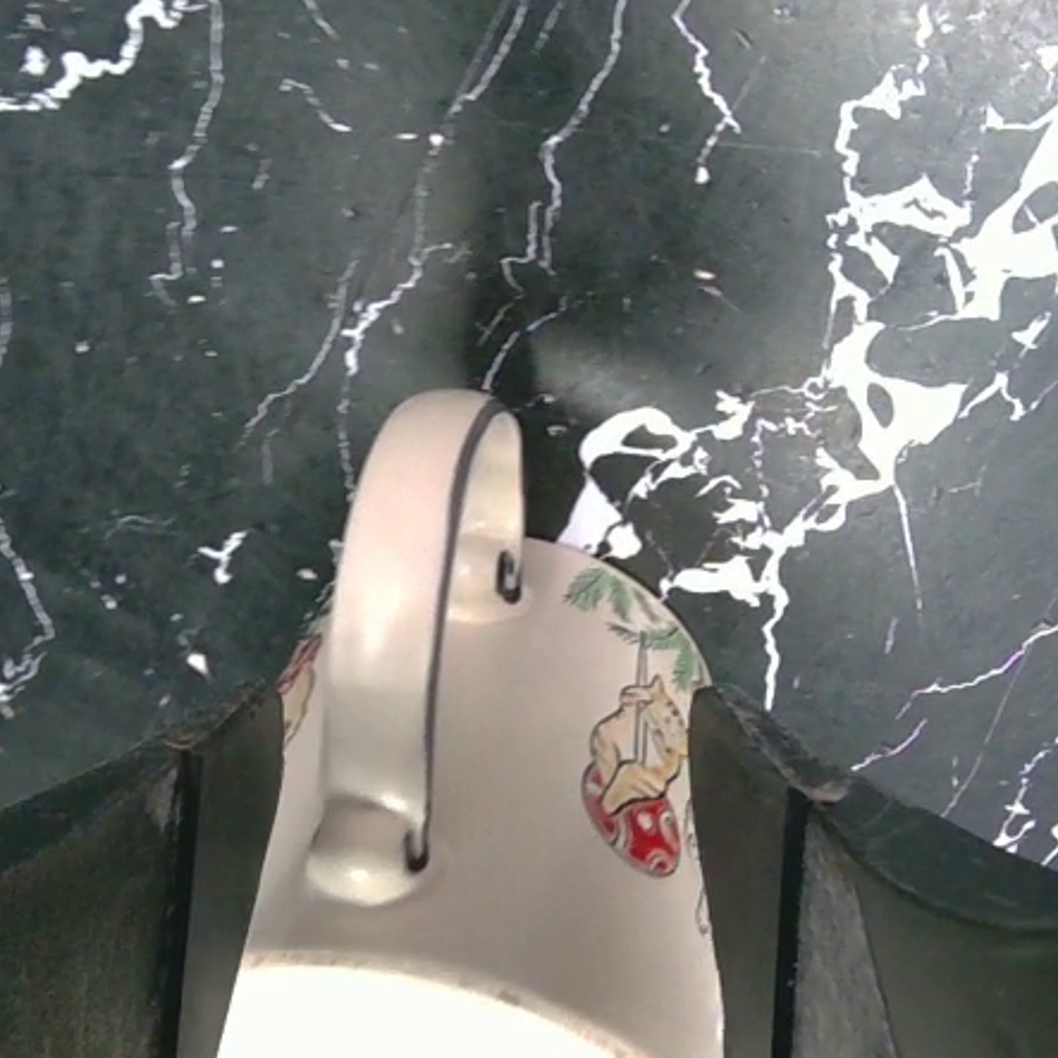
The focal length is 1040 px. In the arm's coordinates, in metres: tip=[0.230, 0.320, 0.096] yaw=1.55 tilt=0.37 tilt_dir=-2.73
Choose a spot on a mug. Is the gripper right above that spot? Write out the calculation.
Mug: pixel (478, 994)
Spot straight below the gripper: (517, 584)
Error right in the image ≈ 0.005 m (measured in the arm's xy plane; from this camera angle, the point appears left of the landing spot)
Error up in the image ≈ -0.021 m
Image right, in the arm's axes = (cos(yaw), sin(yaw)) = (cos(1.55), sin(1.55)) = (0.021, 1.000)
Image up, in the arm's axes = (-sin(yaw), cos(yaw)) = (-1.000, 0.021)
Move = error right · image right + error up · image up = 0.005 · (0.021, 1.000) + (-0.021) · (-1.000, 0.021) = (0.021, 0.005) m
Target = tip + move = (0.230, 0.320) + (0.021, 0.005) = (0.251, 0.325) m
Distance to move = √(0.021² + 0.005²) = 0.022 m
Lined up (within 0.02 m)? 0.022 ≥ 0.02, so no
